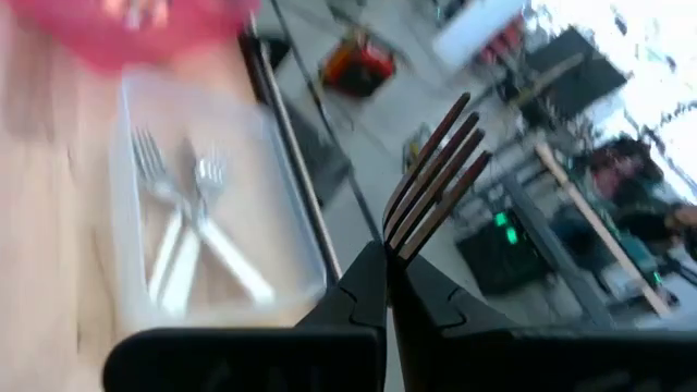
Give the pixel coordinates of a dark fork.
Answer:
[432, 163]

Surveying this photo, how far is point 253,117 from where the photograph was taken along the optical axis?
33.1cm

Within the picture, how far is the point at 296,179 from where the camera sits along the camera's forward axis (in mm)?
396

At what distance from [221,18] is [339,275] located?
0.396 metres

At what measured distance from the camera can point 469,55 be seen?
16.492 ft

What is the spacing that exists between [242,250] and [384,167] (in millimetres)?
2281

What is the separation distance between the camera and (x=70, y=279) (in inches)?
8.37

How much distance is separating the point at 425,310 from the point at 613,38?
464.6 centimetres

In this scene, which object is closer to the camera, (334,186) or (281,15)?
(334,186)

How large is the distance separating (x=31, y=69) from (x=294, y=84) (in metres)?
2.175

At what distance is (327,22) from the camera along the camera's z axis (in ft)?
11.123

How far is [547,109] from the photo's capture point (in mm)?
2658

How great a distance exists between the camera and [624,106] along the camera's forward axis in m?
3.150

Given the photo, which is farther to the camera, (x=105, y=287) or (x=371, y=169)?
(x=371, y=169)

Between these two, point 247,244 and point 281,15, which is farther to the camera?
point 281,15

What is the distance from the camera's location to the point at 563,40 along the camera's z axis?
2.607 metres

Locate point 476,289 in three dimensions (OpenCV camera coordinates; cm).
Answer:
(82.2, 61.4, 233.8)

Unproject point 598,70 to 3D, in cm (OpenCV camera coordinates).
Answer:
(170.9, -89.2, 242.4)
